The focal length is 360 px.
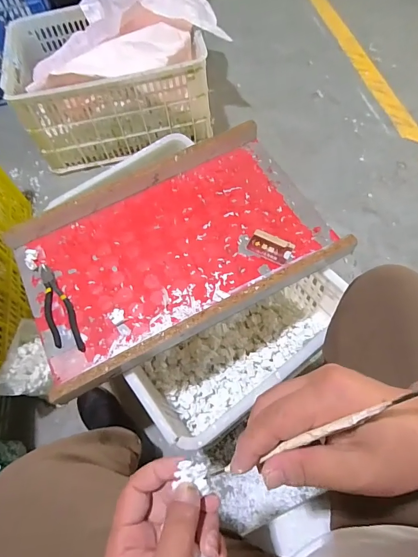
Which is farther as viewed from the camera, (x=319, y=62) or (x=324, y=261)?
(x=319, y=62)

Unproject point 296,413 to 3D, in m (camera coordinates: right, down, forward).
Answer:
(0.052, 0.080, 0.214)

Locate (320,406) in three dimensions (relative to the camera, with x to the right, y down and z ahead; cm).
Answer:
(6.5, 7.4, 21.1)

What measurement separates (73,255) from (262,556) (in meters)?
0.603

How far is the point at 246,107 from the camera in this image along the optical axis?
53.40 inches

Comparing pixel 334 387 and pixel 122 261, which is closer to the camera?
pixel 334 387

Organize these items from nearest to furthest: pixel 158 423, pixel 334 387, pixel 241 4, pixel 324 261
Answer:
pixel 334 387
pixel 158 423
pixel 324 261
pixel 241 4

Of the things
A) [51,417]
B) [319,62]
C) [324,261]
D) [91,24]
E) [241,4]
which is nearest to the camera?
[324,261]

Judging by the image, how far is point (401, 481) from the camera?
20.5cm

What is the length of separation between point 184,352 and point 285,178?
452 mm

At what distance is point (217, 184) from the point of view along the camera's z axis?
80.1 centimetres

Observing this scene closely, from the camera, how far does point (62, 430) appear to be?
895 mm

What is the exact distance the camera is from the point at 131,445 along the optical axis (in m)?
0.705

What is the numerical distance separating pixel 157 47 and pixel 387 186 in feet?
2.682

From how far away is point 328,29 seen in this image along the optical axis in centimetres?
150.0

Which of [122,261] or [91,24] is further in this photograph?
[91,24]

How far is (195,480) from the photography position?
0.264 metres

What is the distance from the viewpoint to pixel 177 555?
0.231m

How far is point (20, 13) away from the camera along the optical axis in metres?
1.226

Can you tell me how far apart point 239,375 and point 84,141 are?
90.4cm

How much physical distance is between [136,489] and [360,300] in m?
0.393

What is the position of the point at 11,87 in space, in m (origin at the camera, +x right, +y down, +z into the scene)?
(-0.582, -0.563, 1.059)

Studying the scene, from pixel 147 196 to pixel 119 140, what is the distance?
0.518 meters
